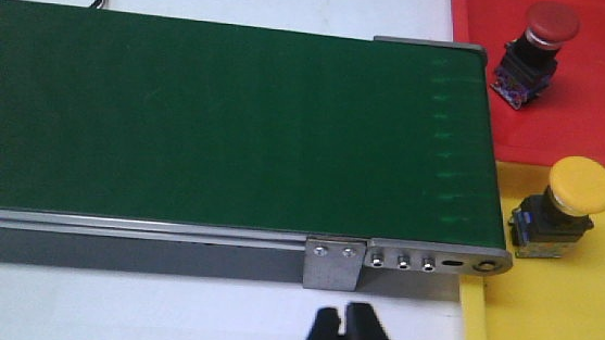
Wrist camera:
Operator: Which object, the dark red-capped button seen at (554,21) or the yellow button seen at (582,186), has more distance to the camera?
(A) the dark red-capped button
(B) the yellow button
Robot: (A) the dark red-capped button
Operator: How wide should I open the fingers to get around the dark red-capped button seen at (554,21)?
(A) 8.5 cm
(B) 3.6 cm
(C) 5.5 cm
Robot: (B) 3.6 cm
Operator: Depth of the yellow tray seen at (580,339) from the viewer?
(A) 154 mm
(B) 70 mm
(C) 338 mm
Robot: (C) 338 mm
